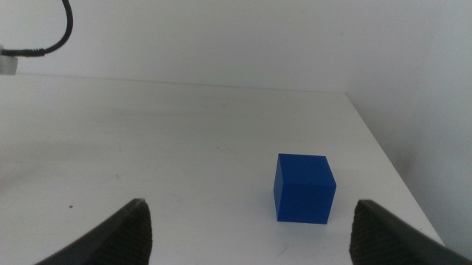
**I need the distance from the fingertips to the blue cube. Give it in millimeters.**
205 mm

